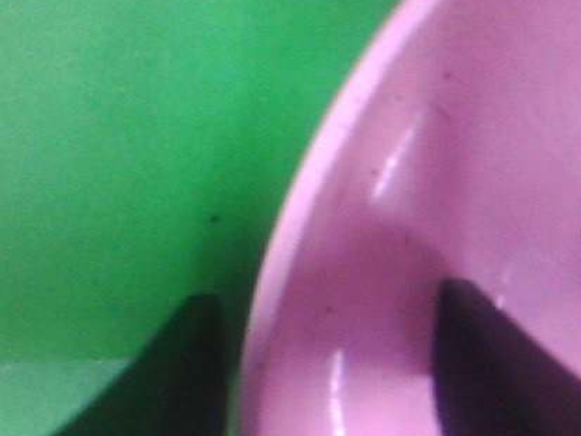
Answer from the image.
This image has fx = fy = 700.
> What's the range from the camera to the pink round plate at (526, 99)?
The depth is 4.1 inches.
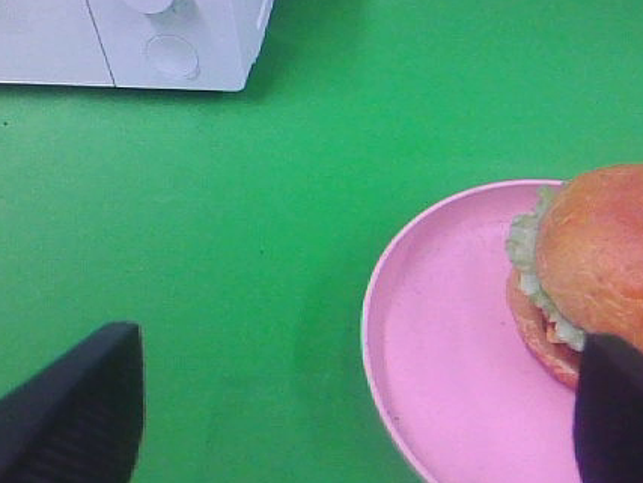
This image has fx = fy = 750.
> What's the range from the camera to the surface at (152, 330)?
The depth is 16.3 inches.
